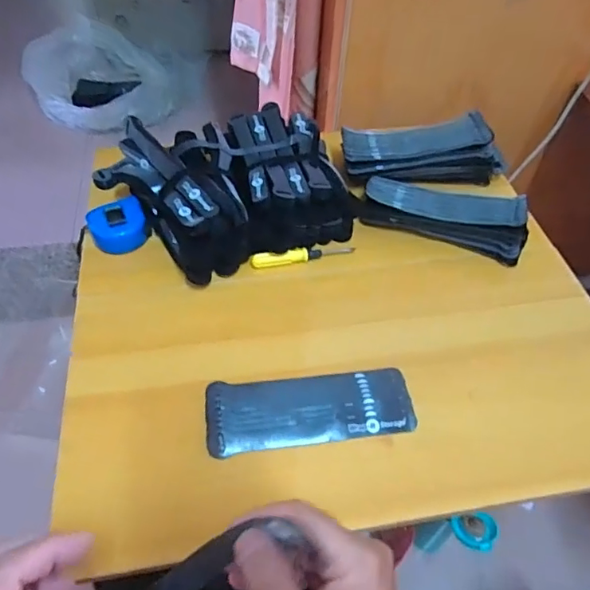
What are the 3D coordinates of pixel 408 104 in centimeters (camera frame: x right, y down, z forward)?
(19.7, -33.1, 89.7)

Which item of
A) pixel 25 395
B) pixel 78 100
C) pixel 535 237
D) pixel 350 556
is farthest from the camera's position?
pixel 78 100

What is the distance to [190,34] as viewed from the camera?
191.2 centimetres

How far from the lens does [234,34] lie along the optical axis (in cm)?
102.4

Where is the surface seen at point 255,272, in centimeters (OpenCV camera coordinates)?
(-4.8, -2.8, 62.8)

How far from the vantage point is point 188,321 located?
0.590 m

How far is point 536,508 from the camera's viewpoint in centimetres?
94.8

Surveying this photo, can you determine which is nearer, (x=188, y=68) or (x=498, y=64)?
(x=498, y=64)

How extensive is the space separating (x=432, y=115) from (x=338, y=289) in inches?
19.00

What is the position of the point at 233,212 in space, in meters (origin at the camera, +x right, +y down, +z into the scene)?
(-0.069, -0.092, 0.576)

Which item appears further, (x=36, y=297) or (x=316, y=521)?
(x=36, y=297)

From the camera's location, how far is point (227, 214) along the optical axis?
1.880ft

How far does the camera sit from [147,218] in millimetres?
642

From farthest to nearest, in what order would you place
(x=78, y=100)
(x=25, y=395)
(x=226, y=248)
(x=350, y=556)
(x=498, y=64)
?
1. (x=78, y=100)
2. (x=25, y=395)
3. (x=498, y=64)
4. (x=226, y=248)
5. (x=350, y=556)

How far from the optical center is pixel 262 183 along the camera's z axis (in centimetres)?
61.2

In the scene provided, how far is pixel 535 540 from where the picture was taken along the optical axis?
0.933m

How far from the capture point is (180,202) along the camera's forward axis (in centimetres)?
58.9

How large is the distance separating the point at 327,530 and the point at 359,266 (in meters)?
0.400

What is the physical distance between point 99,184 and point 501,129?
2.382 feet

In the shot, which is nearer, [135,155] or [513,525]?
[135,155]

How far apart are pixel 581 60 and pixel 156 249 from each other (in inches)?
30.76

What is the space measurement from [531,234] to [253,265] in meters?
0.367

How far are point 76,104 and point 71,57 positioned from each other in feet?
1.053
